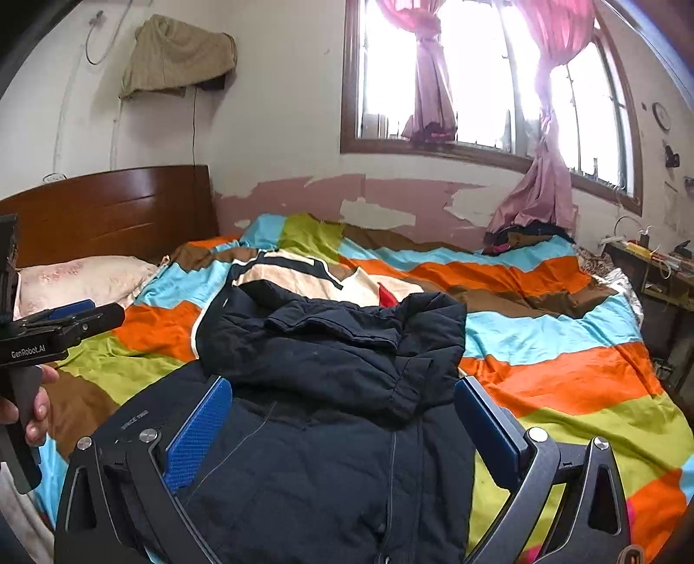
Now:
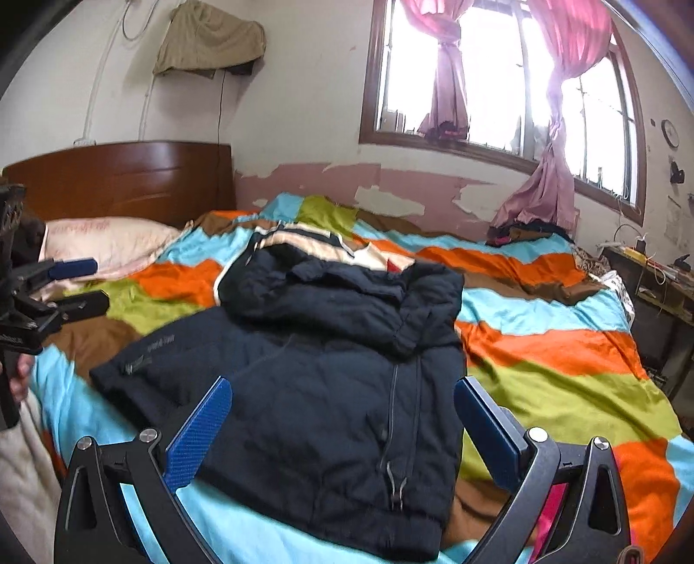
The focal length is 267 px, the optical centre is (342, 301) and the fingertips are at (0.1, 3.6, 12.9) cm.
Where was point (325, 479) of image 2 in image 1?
out of view
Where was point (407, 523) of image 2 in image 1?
out of view
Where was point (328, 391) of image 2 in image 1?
[315, 487]
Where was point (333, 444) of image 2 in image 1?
[324, 550]
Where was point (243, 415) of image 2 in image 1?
[223, 520]
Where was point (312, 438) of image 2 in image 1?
[300, 549]
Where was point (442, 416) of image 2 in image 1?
[447, 498]
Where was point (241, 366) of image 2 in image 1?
[218, 453]
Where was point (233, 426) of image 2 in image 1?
[212, 534]
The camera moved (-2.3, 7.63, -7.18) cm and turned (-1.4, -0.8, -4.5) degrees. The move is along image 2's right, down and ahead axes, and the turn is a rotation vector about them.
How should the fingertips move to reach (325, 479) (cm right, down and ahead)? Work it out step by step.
Same point in image 1: out of view, so can't triangulate
Estimated depth ≈ 20.3 cm
Right of the camera ≈ -1.5 cm
Down from the camera ≈ 16.2 cm
From the fingertips = (right, down, depth) − fingertips = (-1.5, 16.2, 20.3) − (0.1, 3.6, 12.9) = (-1.6, 12.6, 7.4) cm
Between the fingers? no
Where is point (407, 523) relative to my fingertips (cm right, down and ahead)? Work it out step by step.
Same point in image 1: out of view, so can't triangulate
Estimated depth ≈ 16.8 cm
Right of the camera ≈ 5.8 cm
Down from the camera ≈ 19.5 cm
From the fingertips = (right, down, depth) − fingertips = (5.8, 19.5, 16.8) − (0.1, 3.6, 12.9) = (5.7, 15.9, 3.9) cm
Between the fingers? no
